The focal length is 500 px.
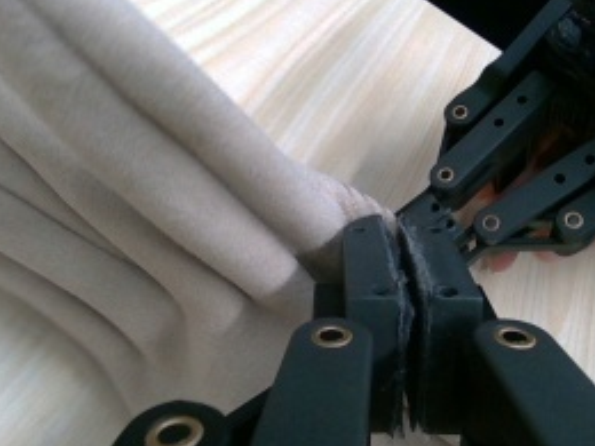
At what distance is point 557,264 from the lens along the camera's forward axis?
8.75 inches

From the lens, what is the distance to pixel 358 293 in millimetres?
81

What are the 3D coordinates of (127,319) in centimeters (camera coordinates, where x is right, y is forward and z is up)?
(-3.8, 11.5, -2.2)

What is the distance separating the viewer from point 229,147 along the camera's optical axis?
10.9 cm

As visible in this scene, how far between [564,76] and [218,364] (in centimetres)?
13.4

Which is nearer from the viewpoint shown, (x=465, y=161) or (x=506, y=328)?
(x=506, y=328)

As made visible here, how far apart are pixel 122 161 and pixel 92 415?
6.5 centimetres

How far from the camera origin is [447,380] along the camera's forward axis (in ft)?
0.256

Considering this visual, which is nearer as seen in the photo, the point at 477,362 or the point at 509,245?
the point at 477,362

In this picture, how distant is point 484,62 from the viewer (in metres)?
0.311

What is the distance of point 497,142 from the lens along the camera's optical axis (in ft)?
0.498

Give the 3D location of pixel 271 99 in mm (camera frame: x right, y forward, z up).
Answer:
(-11, 220, 54)

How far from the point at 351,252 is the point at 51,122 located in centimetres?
7.2

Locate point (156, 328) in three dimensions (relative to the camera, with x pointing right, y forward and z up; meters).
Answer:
(-0.032, 0.117, -0.024)

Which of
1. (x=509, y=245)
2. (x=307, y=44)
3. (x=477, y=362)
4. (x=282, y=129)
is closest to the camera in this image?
(x=477, y=362)

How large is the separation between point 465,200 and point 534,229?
27mm

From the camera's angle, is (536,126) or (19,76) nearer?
(19,76)

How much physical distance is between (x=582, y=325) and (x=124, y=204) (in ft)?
0.628

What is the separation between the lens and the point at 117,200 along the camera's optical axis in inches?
4.68

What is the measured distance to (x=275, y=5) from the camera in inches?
10.35

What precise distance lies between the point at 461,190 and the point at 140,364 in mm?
105

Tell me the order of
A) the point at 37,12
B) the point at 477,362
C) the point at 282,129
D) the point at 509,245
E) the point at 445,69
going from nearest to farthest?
the point at 477,362 → the point at 37,12 → the point at 509,245 → the point at 282,129 → the point at 445,69

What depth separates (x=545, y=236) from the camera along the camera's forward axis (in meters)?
0.141
